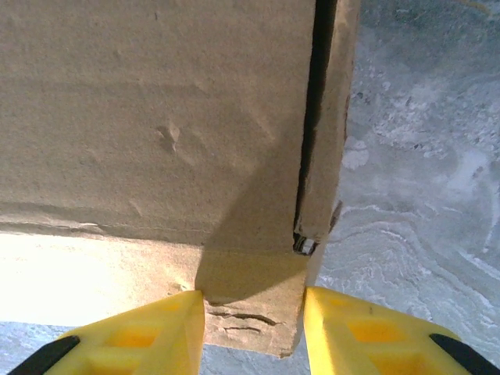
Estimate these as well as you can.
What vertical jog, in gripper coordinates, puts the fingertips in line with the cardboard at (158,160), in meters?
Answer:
up by 0.044 m
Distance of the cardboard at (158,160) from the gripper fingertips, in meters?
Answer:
0.051 m
